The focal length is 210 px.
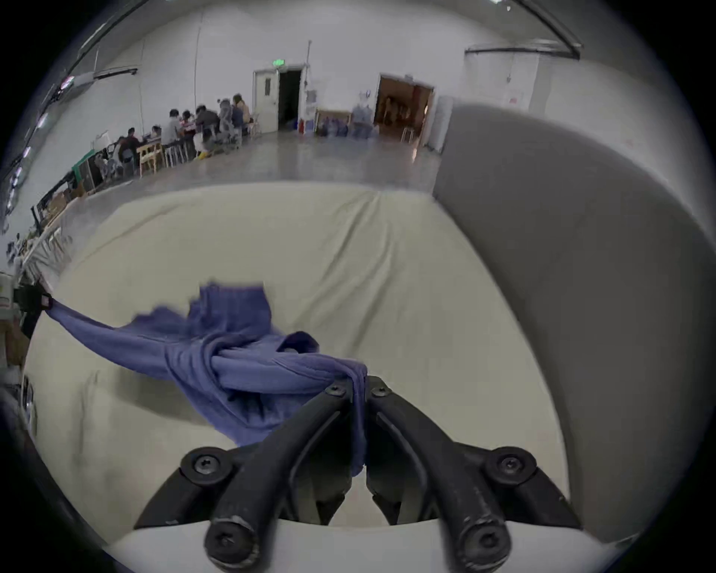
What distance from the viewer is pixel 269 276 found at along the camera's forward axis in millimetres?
466

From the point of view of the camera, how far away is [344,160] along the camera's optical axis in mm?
2982

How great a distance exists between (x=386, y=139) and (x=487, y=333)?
6.845 m

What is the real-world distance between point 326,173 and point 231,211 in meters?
2.120

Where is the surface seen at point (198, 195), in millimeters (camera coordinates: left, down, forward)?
(746, -426, 749)

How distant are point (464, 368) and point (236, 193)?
101.4cm

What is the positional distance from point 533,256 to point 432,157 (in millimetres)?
5312

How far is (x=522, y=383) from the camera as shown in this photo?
1.124 feet

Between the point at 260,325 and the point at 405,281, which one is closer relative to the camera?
the point at 260,325

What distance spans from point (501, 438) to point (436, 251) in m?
0.528

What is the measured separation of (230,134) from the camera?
2.957 metres

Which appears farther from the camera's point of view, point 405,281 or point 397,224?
point 397,224

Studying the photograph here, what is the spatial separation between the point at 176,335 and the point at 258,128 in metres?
6.928

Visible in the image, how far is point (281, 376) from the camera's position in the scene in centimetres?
17.1

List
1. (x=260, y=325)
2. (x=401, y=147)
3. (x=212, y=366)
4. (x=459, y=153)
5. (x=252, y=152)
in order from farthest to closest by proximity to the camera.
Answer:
(x=401, y=147) → (x=252, y=152) → (x=459, y=153) → (x=260, y=325) → (x=212, y=366)

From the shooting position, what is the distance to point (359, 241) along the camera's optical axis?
59.8cm

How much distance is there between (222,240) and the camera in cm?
54.2

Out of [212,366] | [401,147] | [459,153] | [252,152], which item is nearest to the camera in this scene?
[212,366]

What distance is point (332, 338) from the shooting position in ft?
1.247

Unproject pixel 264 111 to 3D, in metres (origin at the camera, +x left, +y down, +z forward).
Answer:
(2.721, -5.079, 4.373)

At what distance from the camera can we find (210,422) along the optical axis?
205 mm

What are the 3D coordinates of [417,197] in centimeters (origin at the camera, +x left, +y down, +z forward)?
(-28.2, -41.8, 91.6)

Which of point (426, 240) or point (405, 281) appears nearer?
point (405, 281)
